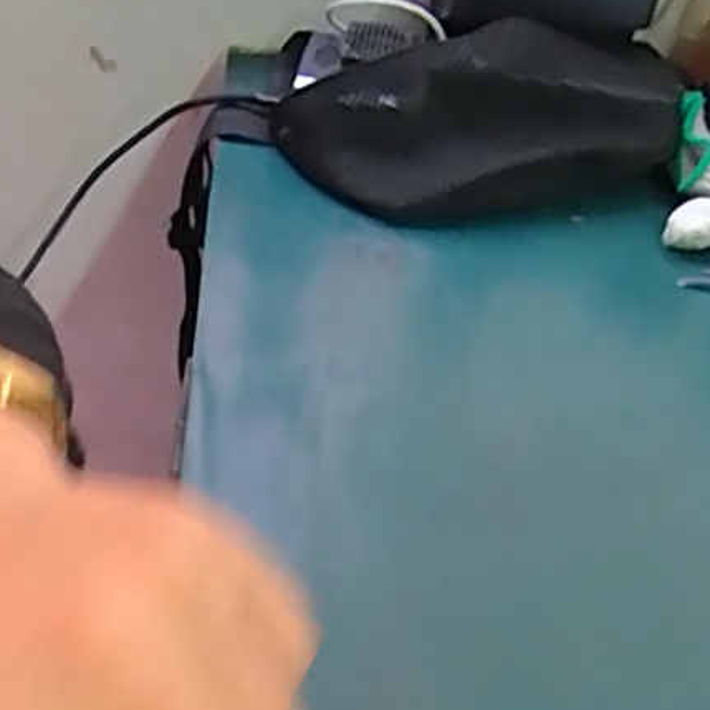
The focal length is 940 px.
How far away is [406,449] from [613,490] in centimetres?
9.4

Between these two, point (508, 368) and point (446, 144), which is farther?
point (446, 144)

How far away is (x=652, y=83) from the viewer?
0.58 meters

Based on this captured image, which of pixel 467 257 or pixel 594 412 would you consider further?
pixel 467 257

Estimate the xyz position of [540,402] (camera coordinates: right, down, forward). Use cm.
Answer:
(8.9, 2.3, 45.3)

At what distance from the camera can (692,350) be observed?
502 mm

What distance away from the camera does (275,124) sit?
58.2 cm

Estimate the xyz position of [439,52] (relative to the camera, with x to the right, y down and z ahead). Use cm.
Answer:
(5.1, -18.4, 57.3)

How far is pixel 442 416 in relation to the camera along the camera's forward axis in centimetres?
43.8

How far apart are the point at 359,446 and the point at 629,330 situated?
0.18 m

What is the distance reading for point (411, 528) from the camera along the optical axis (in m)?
0.40

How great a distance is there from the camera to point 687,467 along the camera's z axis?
0.44 meters

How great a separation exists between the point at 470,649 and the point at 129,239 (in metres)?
0.53

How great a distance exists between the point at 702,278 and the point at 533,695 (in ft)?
0.93

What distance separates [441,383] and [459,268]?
0.297ft

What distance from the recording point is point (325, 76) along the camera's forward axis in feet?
1.91

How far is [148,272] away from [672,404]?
1.533ft

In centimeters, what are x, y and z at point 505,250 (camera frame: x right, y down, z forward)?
(8.7, -6.0, 54.2)

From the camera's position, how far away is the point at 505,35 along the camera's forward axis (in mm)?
564

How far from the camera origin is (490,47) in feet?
1.87
